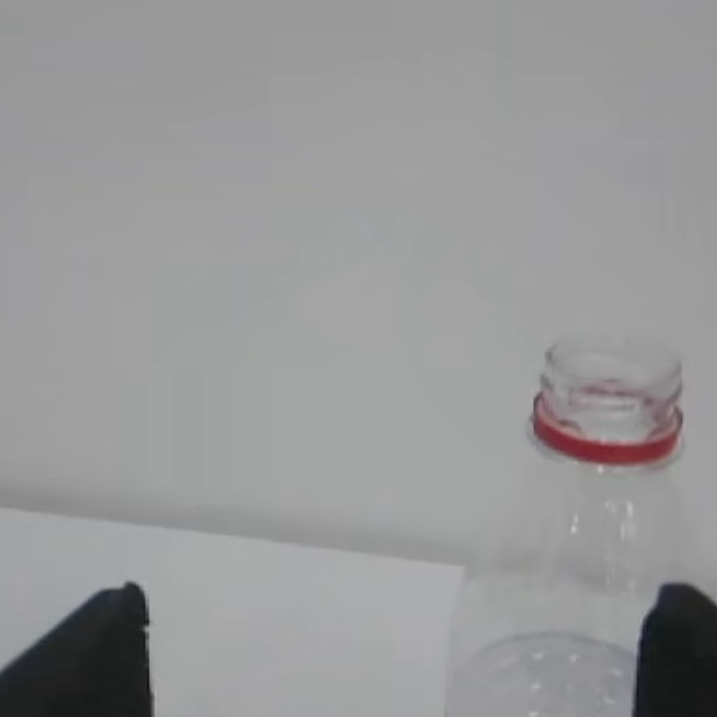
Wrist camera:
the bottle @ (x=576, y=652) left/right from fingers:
4 centimetres to the right.
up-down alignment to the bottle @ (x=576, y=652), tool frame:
6 centimetres down.
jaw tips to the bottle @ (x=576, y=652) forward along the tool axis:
7 centimetres.
